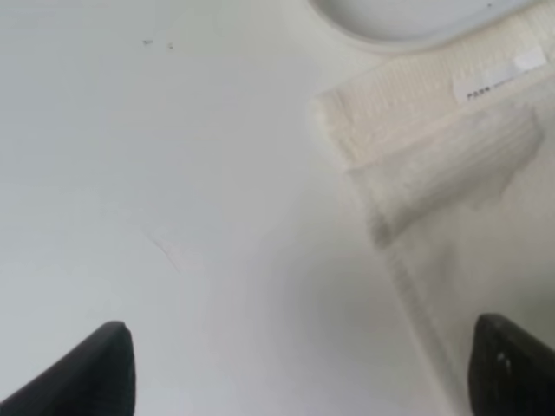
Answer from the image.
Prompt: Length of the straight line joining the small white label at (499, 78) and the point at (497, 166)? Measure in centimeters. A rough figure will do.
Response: 3 centimeters.

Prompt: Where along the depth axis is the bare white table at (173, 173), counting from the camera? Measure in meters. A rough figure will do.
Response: 0.18 meters.

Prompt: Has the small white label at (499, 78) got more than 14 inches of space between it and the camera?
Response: No.

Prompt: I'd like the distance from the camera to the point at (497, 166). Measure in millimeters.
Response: 163 millimeters.

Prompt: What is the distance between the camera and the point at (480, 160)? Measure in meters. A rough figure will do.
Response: 0.16 meters.

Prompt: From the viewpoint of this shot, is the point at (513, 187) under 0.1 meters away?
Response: No.

